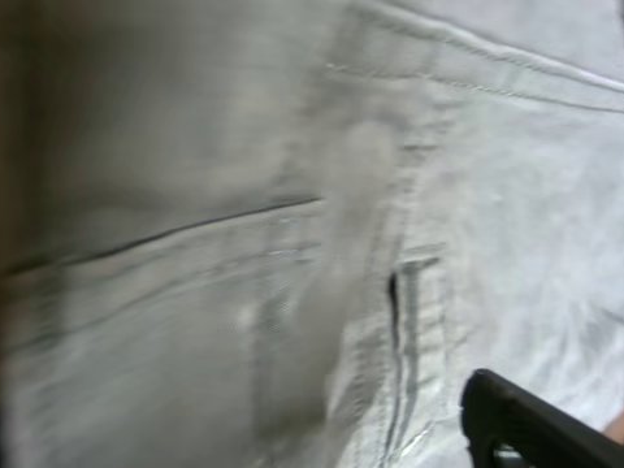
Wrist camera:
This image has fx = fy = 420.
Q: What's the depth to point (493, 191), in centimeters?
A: 18.5
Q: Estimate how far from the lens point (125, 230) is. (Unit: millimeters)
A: 89
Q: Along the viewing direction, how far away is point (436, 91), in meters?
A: 0.149
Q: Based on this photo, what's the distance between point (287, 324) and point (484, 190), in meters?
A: 0.105
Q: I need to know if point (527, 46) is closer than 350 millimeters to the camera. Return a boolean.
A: True
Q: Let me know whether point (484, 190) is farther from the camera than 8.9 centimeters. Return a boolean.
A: True
